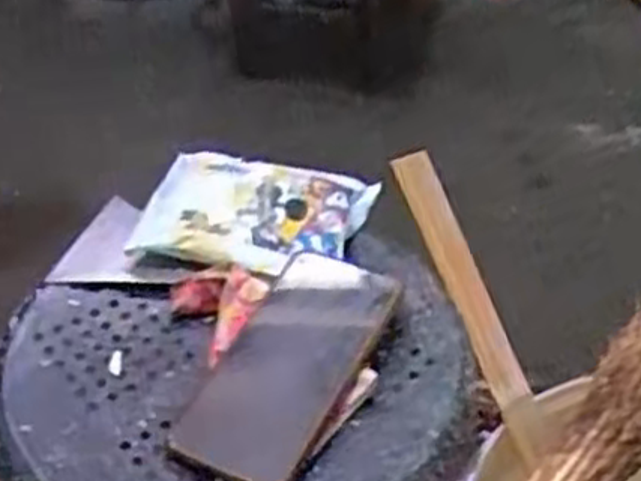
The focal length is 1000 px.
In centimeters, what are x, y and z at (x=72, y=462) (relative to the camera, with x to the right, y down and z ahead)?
(-14.1, 12.6, 56.4)

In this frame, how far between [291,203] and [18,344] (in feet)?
0.661

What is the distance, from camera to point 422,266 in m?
0.641

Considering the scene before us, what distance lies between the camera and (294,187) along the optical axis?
2.236 feet

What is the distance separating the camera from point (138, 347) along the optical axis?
63.6cm

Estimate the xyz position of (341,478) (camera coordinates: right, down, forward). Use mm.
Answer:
(11, 127, 539)

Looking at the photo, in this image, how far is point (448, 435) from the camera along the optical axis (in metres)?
0.552

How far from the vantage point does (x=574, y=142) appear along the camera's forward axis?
162.1cm

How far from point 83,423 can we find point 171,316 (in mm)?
97

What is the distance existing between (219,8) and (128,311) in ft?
4.921

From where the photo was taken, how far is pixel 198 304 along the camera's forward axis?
2.104 feet

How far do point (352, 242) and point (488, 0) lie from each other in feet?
4.382

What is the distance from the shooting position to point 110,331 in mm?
645

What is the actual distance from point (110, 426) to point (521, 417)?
0.273 metres

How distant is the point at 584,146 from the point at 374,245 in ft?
3.419

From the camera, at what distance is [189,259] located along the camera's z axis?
2.187ft

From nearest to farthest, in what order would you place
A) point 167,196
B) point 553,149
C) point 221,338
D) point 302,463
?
point 302,463 < point 221,338 < point 167,196 < point 553,149

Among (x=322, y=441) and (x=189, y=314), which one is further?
(x=189, y=314)

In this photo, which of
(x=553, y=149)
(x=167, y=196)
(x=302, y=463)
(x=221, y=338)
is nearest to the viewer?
(x=302, y=463)

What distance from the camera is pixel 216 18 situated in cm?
214.7

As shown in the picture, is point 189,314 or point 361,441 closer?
point 361,441

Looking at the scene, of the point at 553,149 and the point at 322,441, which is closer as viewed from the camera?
the point at 322,441

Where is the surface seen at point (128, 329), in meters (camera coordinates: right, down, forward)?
(-0.125, 0.058, 0.645)
